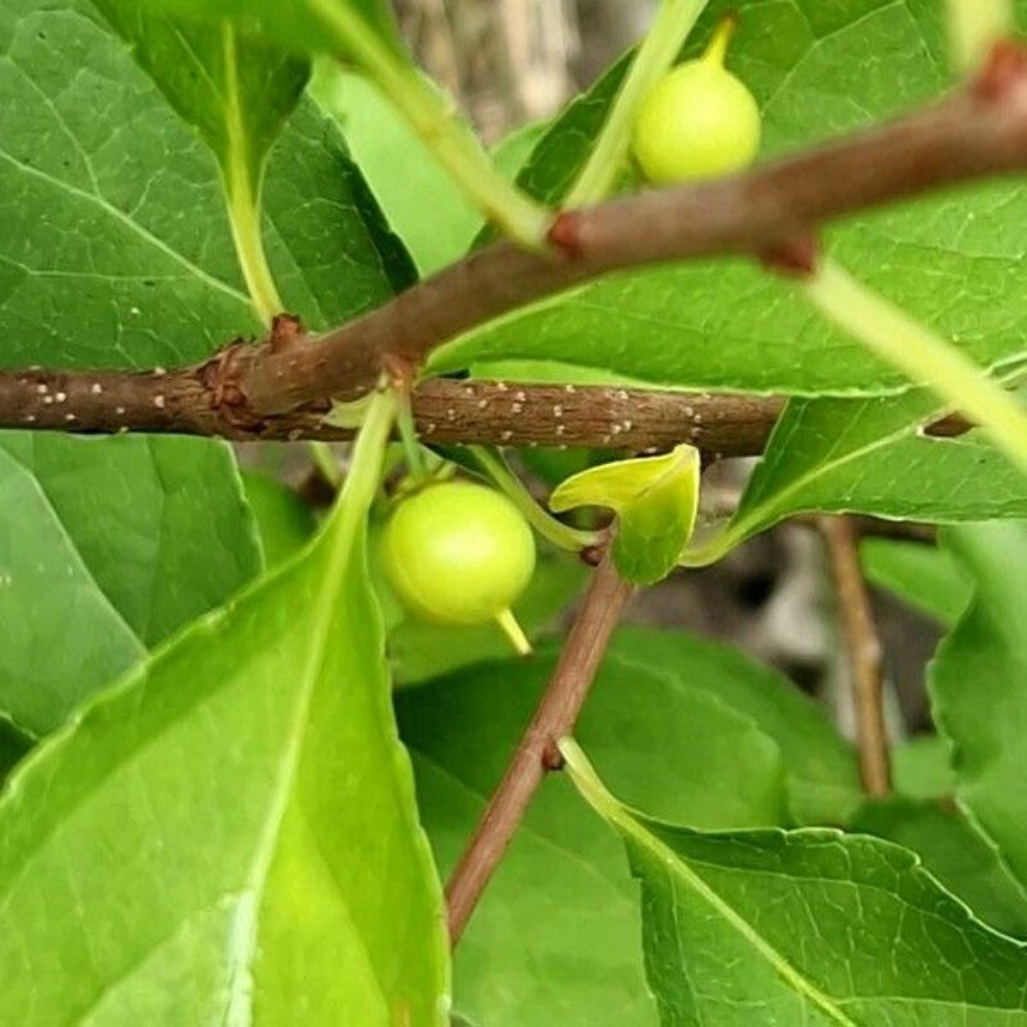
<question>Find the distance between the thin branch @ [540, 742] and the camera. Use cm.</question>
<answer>about 12.5 cm</answer>
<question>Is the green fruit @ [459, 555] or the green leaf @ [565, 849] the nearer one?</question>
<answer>the green fruit</answer>
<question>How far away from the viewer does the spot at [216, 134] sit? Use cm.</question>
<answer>about 10.9 cm</answer>
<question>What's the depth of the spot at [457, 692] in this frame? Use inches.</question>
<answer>about 6.0 in</answer>
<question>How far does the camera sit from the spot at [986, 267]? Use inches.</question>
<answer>about 4.3 in</answer>
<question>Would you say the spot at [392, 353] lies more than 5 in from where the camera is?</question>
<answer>no</answer>
